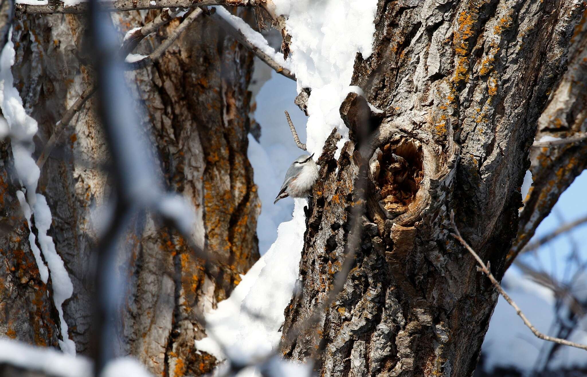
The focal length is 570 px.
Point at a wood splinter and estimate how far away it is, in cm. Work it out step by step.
Position in the image: (295, 133)
Endpoints: (285, 110), (302, 149)
Size in pixels = √((302 - 285)² + (149 - 110)²) = 43 px
Real size ≈ 8.5 cm
Depth = focal length × real size / size in pixels = 570 × 8.5 / 43 = 112.7 cm
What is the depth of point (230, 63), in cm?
149.9
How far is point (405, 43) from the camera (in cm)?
89.7
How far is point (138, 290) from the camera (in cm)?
134.1
